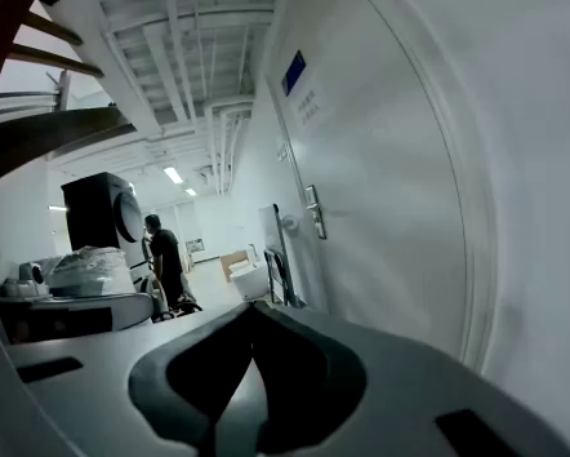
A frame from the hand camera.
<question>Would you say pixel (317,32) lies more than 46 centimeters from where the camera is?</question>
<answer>yes</answer>
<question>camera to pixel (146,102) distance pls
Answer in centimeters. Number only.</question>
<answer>137.5</answer>
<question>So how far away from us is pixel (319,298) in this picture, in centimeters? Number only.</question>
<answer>156.0</answer>
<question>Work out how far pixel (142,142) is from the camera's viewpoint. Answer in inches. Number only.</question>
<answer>76.5</answer>
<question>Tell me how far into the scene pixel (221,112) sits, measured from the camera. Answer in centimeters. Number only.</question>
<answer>177.8</answer>
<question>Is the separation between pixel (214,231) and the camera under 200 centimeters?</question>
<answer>no</answer>
